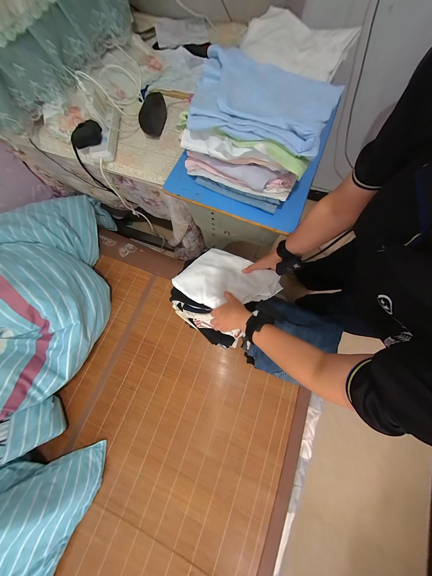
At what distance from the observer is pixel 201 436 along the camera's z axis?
645mm

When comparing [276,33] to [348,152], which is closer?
[276,33]

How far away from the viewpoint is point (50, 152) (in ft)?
2.115

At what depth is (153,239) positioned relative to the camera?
1.222 metres

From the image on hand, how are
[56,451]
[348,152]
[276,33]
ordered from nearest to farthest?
[276,33] < [56,451] < [348,152]

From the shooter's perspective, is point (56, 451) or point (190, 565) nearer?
point (190, 565)

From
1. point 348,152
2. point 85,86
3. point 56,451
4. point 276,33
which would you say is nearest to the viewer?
point 276,33

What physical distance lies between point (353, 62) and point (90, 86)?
1.006 meters

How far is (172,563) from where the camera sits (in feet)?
1.848

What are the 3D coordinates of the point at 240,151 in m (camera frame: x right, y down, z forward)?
(0.053, -0.296, 0.396)

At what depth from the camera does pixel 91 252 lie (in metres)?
0.827

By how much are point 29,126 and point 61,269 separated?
0.468 m

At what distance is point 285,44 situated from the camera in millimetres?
495

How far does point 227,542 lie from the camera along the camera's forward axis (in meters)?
0.563

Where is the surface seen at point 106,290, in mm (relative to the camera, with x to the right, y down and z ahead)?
(-462, 11, 770)

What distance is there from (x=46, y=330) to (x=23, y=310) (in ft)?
0.395

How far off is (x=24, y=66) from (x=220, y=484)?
1.388m

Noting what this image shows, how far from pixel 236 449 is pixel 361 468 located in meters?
0.993

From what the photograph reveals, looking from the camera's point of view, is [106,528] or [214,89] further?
[106,528]

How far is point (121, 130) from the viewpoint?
1.992ft

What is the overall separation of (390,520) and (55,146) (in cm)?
225.7

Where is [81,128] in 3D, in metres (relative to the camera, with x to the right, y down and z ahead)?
(-0.411, -0.489, 0.559)

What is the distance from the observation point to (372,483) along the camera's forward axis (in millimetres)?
1018
